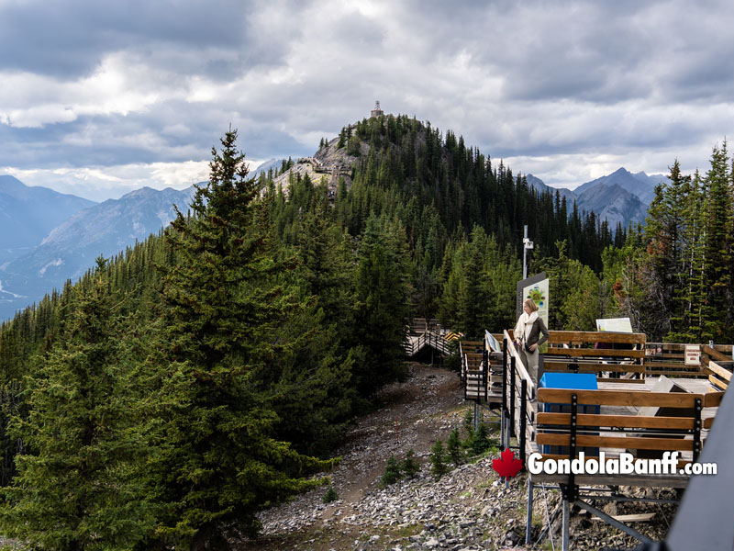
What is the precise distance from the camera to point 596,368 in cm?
1170

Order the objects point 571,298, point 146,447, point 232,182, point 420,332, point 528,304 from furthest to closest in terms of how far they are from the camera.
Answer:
1. point 420,332
2. point 571,298
3. point 232,182
4. point 146,447
5. point 528,304

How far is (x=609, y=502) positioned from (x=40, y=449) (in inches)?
456

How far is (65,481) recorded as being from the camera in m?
11.3

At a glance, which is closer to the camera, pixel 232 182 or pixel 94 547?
pixel 94 547

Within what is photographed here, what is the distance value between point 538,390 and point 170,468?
10.8 meters

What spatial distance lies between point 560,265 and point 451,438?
5922 centimetres

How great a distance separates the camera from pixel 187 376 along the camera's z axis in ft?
44.0

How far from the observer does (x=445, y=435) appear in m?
26.0

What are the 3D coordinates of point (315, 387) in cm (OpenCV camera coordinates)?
(-245, 525, 2554)

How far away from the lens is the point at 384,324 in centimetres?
3761

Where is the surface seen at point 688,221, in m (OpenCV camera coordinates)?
(22.61, -3.77, 38.84)

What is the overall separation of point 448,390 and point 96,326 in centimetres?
3131

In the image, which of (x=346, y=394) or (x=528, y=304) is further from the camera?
(x=346, y=394)

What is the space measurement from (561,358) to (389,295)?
28630 mm

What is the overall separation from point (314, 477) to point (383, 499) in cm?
792

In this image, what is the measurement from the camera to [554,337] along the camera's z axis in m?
13.4

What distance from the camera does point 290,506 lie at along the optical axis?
2182cm

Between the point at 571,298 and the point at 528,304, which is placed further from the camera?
the point at 571,298

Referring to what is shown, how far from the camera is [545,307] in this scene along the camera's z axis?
12.9 m

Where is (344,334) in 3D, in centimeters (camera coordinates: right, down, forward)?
(-142, 371, 3407)

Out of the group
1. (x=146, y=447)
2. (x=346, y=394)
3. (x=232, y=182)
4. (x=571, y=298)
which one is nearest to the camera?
(x=146, y=447)

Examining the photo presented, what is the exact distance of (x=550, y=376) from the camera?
8032 mm
